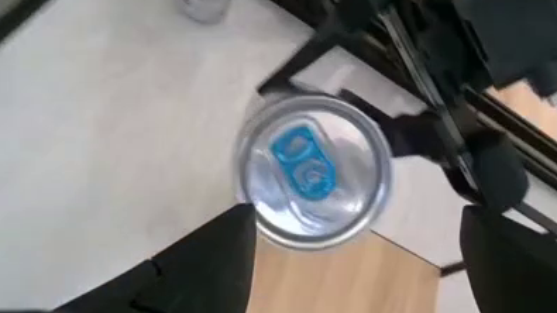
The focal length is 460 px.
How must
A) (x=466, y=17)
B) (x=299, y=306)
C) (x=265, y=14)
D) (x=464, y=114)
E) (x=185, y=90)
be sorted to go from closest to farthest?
(x=466, y=17), (x=464, y=114), (x=299, y=306), (x=185, y=90), (x=265, y=14)

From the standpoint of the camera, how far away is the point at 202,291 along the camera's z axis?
0.243ft

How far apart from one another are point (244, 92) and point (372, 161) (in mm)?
340

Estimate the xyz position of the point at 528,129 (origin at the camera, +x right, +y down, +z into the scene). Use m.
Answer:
(0.363, -0.040, 0.633)

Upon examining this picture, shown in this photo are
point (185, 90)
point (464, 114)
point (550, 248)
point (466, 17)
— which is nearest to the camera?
point (550, 248)

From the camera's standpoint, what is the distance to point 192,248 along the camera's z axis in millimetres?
81

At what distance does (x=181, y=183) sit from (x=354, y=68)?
27.6 centimetres

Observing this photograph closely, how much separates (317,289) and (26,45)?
0.332 meters

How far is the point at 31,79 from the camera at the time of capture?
40.5 centimetres

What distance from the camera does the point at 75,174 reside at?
1.267 feet

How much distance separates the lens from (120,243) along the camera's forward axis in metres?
0.378

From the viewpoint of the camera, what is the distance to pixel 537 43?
0.192m

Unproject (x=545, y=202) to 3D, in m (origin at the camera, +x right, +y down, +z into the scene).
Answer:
(0.379, 0.066, 0.619)

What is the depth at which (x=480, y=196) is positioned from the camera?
0.246 m

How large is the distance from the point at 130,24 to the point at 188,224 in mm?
213

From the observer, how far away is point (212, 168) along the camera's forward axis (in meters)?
0.437

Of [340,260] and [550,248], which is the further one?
[340,260]

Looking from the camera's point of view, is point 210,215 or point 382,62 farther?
point 382,62

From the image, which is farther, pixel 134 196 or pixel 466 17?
pixel 134 196

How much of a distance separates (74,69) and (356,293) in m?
0.321

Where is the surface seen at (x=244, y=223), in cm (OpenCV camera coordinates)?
(-0.7, 1.4, 9.6)

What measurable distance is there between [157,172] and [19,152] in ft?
0.350

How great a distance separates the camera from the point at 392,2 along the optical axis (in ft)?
0.760
